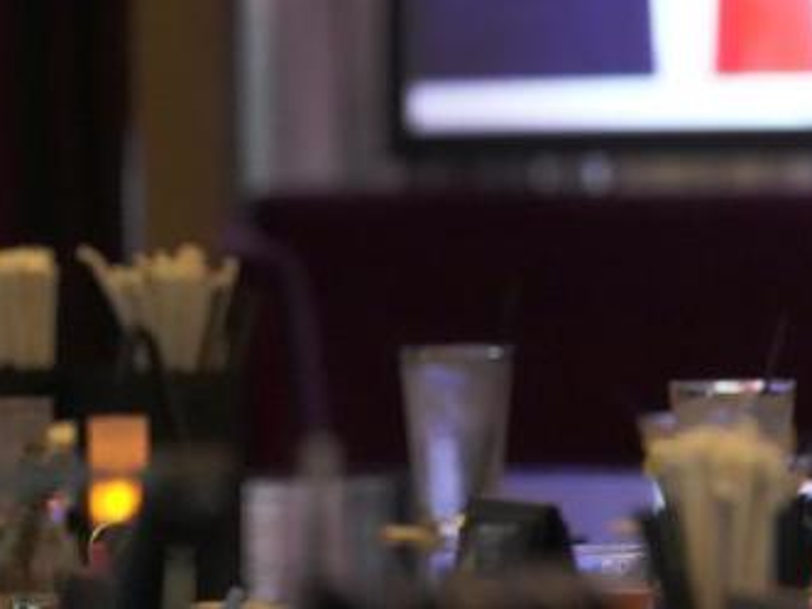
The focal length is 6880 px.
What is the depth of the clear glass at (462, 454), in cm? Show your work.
Edges: (450, 343), (450, 541)
Physical span ≈ 16.4 cm
Span in pixels = 541 - 343 = 198 px
Distance from the camera = focal length · physical span / span in pixels = 6880 · 16.4 / 198 = 569.9 cm
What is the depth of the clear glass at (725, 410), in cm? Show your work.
Edges: (669, 413), (795, 415)
Physical span ≈ 9.5 cm
Span in pixels = √((795 - 669)² + (415 - 413)²) = 126 px
Distance from the camera = focal length · physical span / span in pixels = 6880 · 9.5 / 126 = 518.7 cm
